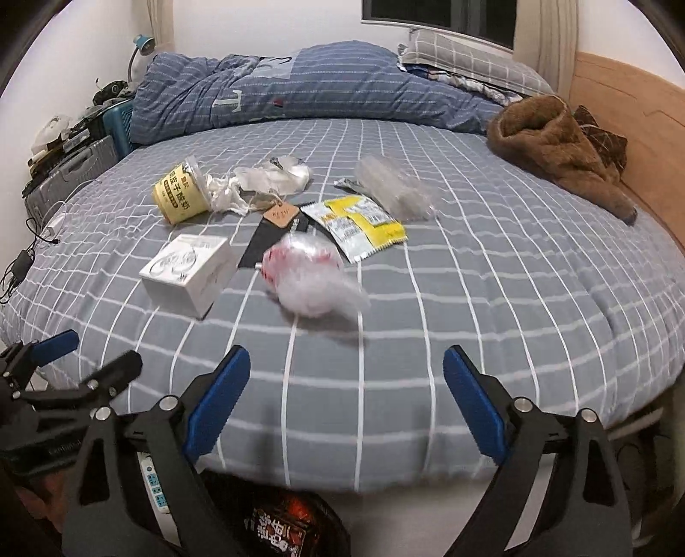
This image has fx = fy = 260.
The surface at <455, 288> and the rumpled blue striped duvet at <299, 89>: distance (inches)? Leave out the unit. 33.1
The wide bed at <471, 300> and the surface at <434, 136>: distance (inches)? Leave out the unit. 25.7
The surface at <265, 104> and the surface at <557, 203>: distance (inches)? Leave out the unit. 35.9
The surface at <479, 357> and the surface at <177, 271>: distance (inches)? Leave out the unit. 10.1
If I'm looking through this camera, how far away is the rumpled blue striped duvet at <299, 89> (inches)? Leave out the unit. 27.8
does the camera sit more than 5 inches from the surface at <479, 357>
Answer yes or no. yes
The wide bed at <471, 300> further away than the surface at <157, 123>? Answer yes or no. no
